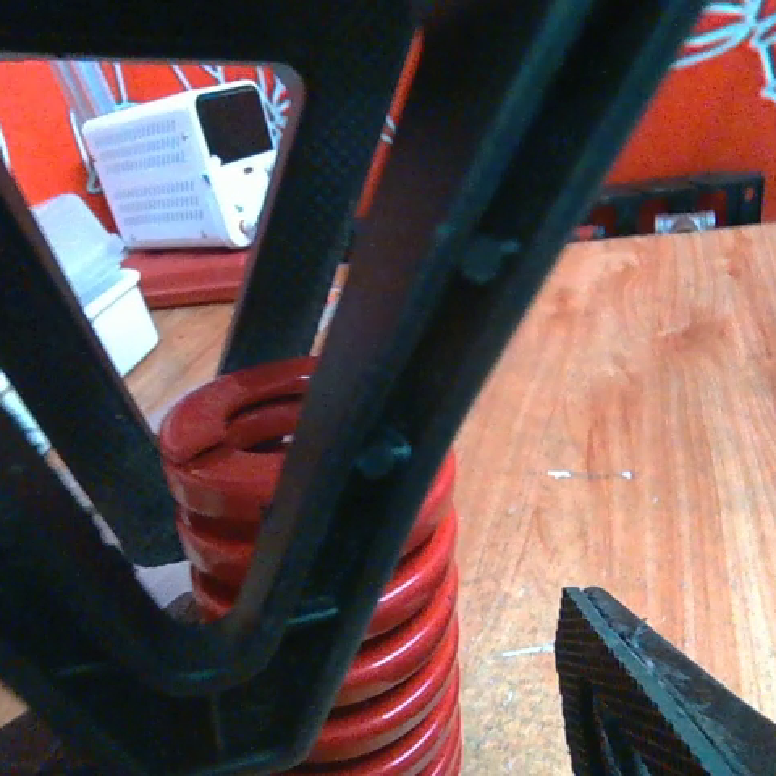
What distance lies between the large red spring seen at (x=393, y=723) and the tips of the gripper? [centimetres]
2.7 cm
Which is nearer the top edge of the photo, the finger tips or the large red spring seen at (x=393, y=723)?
the finger tips
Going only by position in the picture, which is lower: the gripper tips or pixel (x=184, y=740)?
pixel (x=184, y=740)
